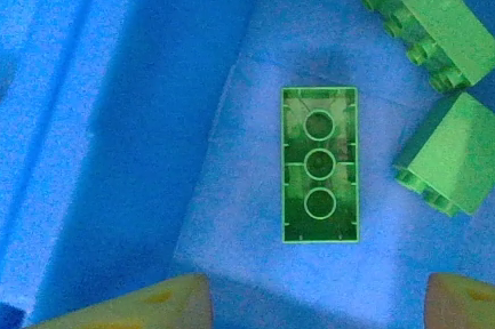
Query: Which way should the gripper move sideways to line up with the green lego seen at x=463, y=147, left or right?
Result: right
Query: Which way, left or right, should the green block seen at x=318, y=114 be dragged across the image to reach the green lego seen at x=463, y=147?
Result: right
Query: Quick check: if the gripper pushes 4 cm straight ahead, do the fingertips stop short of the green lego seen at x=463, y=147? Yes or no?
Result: yes
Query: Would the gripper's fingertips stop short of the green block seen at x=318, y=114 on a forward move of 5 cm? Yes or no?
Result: yes
